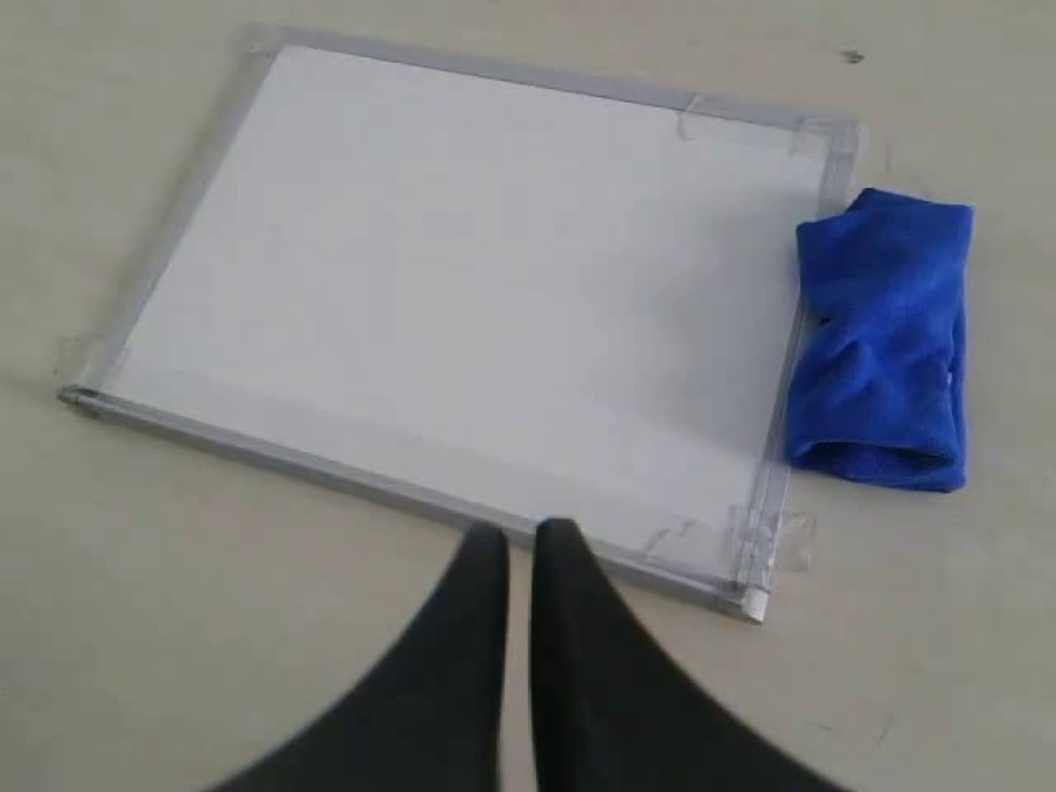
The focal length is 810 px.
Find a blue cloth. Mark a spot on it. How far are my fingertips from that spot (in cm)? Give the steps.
Where the fingertips would meet: at (522, 576), depth ≈ 12.0 cm
Blue cloth: at (875, 413), depth ≈ 38.8 cm
Ahead = object depth − fingertip depth = 38.8 − 12.0 = 26.8 cm
Right of the fingertips ≈ 16.6 cm
Down from the fingertips ≈ -0.7 cm
Straight-line distance = √(ahead² + right² + down²) = √(26.8² + 16.6² + (-0.7)²) = 31.5 cm
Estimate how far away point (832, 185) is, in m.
0.486
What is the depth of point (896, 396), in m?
0.394
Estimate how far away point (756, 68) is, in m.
0.530
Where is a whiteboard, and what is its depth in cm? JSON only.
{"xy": [507, 297], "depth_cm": 48.4}
